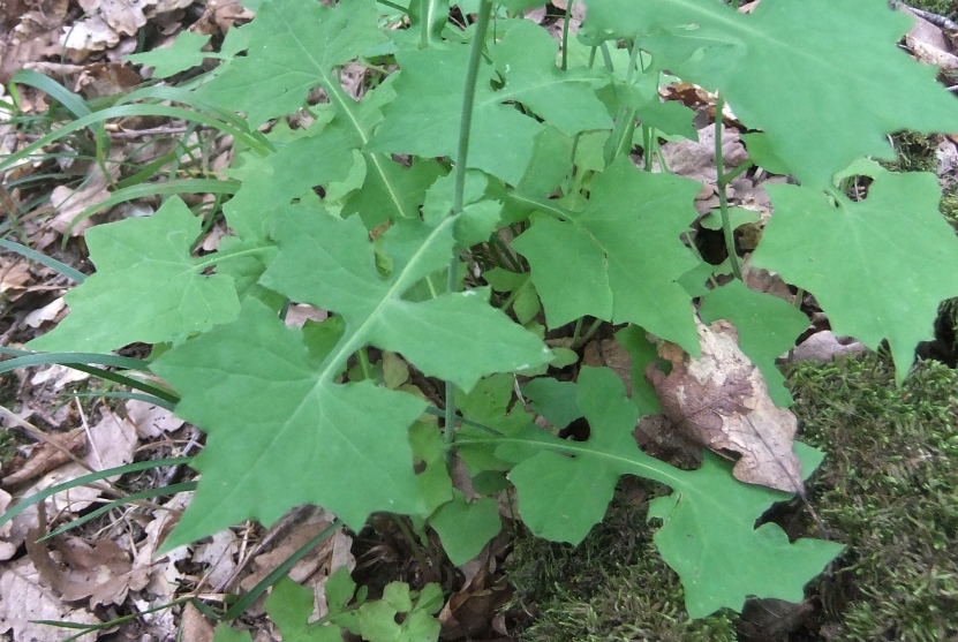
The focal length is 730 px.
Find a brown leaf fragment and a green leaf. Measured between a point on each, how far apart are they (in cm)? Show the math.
Brown leaf fragment: pixel (729, 408), depth ≈ 26.7 cm
Green leaf: pixel (687, 513), depth ≈ 24.5 cm
Difference across the image ≈ 3.9 cm
Depth difference = 26.7 − 24.5 = 2.2 cm
Total distance = √(difference across the image² + depth difference²) = √(3.9² + 2.2²) = 4.5 cm
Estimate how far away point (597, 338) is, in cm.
33.3
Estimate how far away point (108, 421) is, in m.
0.397
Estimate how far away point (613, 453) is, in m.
0.262
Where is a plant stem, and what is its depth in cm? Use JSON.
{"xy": [722, 189], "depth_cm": 30.4}
